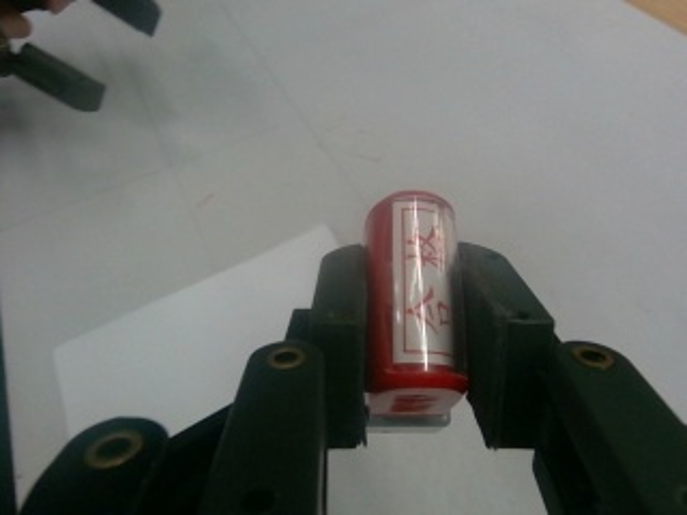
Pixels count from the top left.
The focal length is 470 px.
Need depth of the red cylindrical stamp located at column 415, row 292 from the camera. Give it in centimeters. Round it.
9cm
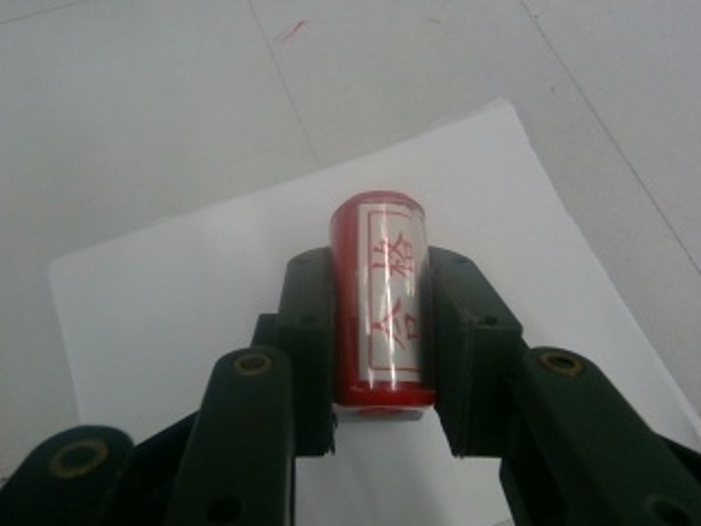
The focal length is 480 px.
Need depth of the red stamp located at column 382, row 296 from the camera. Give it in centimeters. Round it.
9cm
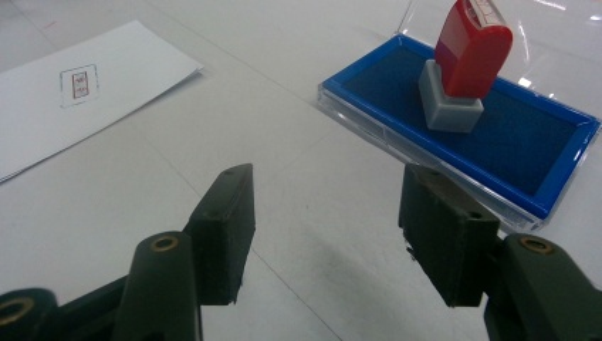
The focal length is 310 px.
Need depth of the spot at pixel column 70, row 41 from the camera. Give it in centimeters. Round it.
25cm
